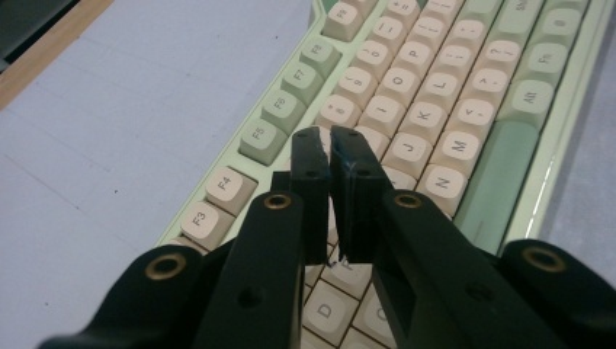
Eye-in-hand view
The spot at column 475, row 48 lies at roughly 156 millimetres from the camera.
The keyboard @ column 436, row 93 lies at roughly 147 millimetres from the camera.
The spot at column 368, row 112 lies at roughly 148 millimetres from the camera.
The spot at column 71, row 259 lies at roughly 188 millimetres from the camera.
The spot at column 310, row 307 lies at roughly 117 millimetres from the camera.
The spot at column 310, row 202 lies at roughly 81 millimetres from the camera.
